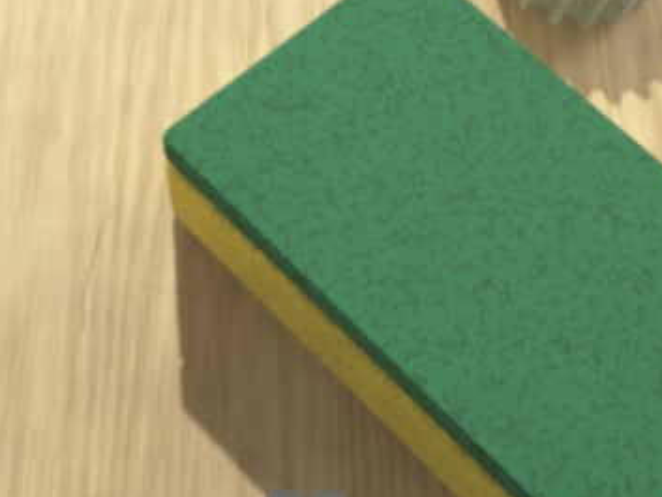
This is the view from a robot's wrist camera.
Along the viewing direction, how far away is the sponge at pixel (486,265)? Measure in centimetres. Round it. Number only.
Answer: 14
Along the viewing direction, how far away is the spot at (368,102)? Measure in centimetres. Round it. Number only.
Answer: 15
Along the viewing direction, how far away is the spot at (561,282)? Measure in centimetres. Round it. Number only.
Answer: 14
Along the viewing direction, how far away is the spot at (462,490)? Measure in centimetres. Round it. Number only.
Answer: 15
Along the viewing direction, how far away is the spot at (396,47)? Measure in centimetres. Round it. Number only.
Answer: 16
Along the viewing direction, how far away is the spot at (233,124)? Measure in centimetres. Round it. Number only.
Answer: 14
